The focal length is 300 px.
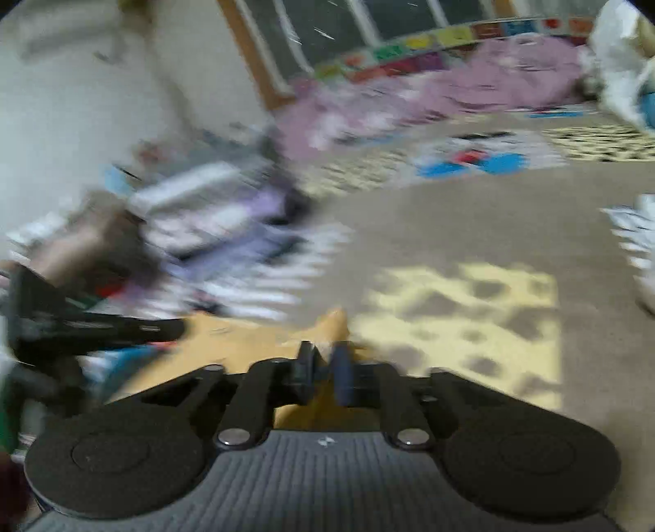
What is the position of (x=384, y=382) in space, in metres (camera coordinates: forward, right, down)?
(0.082, 0.017, 0.031)

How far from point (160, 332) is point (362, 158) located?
68.9 cm

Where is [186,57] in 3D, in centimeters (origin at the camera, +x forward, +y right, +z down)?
(159.5, -98.1, -156.8)

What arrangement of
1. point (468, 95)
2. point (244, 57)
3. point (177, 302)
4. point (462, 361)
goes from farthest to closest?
point (244, 57), point (468, 95), point (177, 302), point (462, 361)

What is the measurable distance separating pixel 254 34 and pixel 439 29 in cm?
109.1

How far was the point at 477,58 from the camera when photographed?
3.123 feet

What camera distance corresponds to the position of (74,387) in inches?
7.43

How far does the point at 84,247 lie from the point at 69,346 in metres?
0.275

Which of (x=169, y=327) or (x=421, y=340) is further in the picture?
(x=169, y=327)

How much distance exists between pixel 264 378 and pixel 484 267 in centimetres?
20.1

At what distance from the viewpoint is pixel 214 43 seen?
1468 mm

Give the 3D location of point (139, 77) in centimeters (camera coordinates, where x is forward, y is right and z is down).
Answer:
(155.5, -134.3, -144.5)

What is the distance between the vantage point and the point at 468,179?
384 millimetres

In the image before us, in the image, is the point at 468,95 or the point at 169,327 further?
the point at 468,95

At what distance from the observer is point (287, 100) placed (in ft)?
5.206

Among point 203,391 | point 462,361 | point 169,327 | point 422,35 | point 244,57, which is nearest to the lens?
point 203,391

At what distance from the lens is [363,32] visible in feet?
3.805

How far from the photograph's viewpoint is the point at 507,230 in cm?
24.5

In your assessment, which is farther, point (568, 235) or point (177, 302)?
point (177, 302)

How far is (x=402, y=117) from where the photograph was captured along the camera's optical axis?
3.380 feet

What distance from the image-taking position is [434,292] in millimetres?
219

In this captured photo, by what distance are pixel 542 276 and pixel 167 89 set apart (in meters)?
2.522

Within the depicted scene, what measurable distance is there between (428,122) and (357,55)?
64.5 cm
